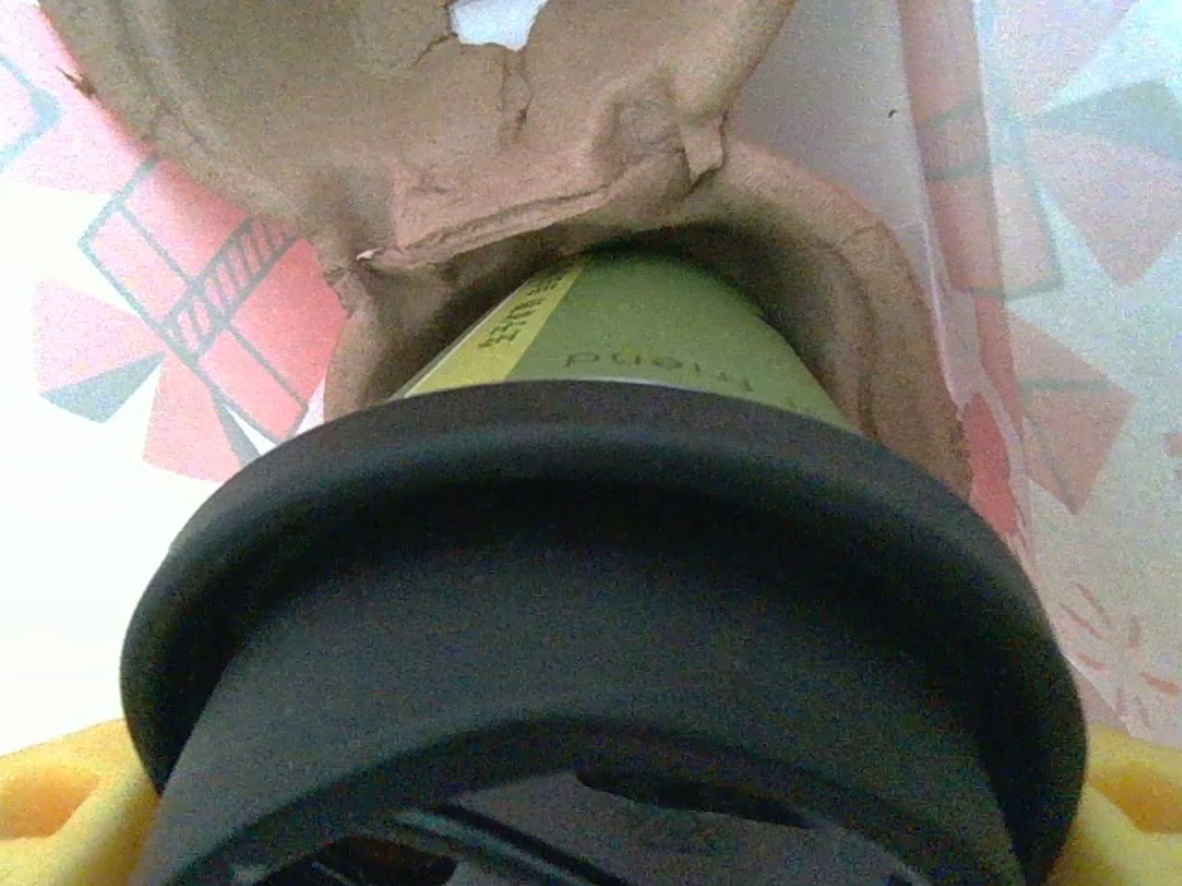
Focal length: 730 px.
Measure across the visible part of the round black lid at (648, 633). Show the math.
Actual size ≈ 8.2 cm
Endpoints: (128, 633), (1051, 633)
Apparent size = 1051 - 128 = 923 px
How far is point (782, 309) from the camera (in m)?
0.142
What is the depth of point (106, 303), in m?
0.174
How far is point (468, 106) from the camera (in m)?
0.138
